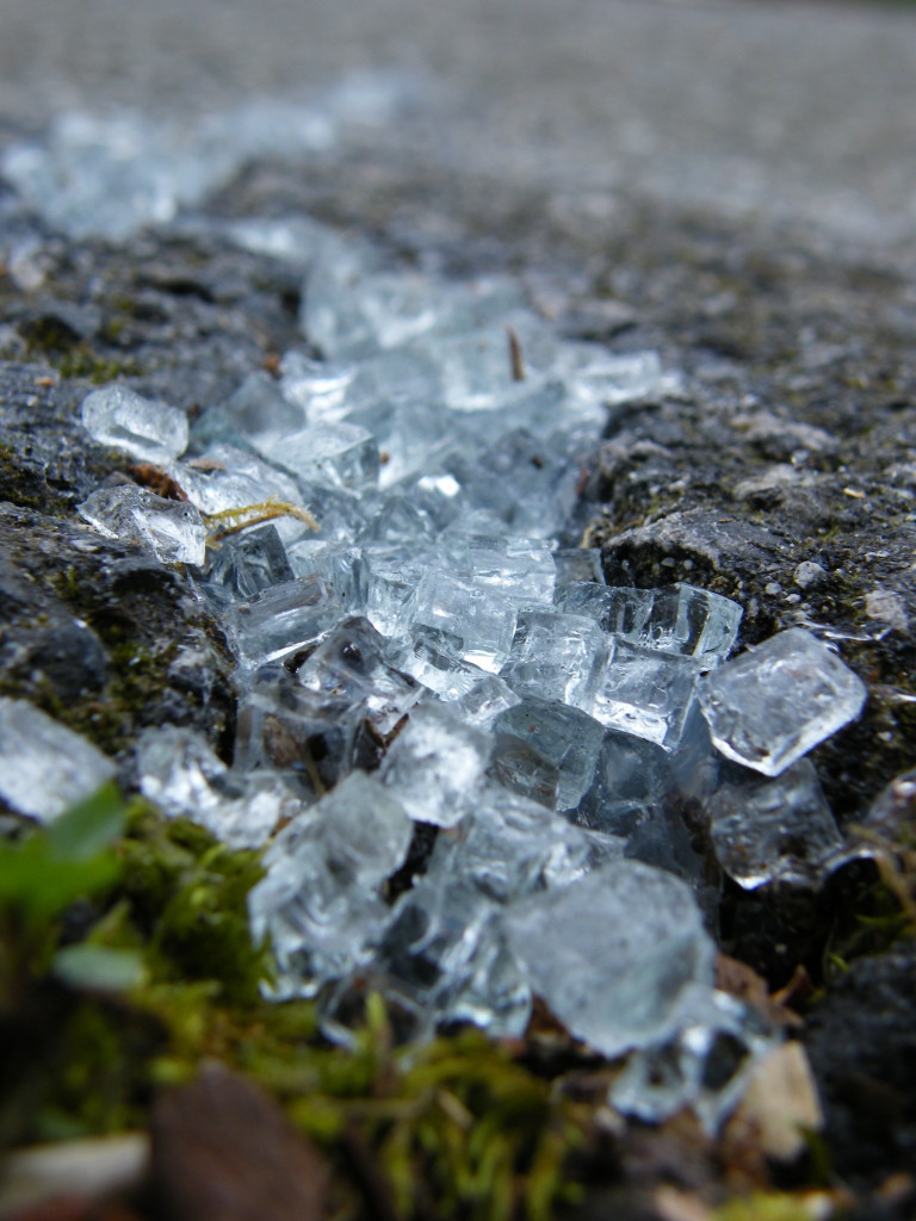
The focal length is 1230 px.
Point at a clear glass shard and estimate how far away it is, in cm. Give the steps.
Pixel: (329, 885)
Edge pixels: (282, 998), (373, 780)
Apparent span = sqrt((373 - 282)^2 + (998 - 780)^2) = 236 px
Physical span: about 1.0 cm
Depth = focal length * physical span / apparent span = 1230 * 1.0 / 236 = 5.2 cm
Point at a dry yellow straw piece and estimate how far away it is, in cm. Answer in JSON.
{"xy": [254, 516], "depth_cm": 7.1}
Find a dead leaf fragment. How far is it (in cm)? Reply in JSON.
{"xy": [778, 1105], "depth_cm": 4.7}
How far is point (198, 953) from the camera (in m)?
0.05
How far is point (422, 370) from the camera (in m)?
0.09
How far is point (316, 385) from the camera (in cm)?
8.5
